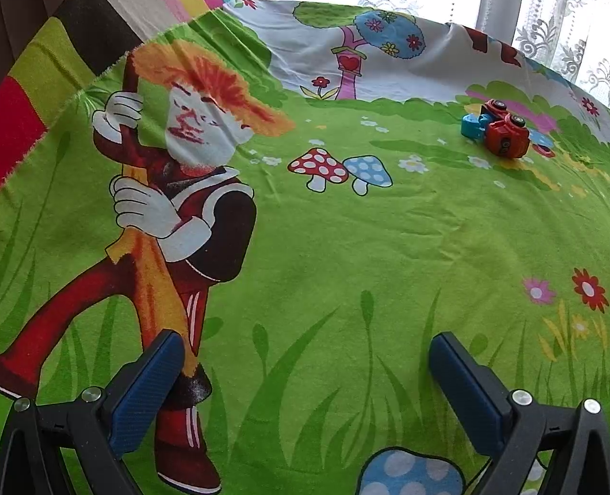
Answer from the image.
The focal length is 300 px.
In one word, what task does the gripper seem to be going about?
Grasping

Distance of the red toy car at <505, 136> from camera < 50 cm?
Yes

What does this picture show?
Two gripper fingers are held over a colourful cartoon-print cloth with a small red and blue toy lying on it.

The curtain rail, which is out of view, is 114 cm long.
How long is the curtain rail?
The curtain rail is 114 cm long.

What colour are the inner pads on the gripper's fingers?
Dark blue

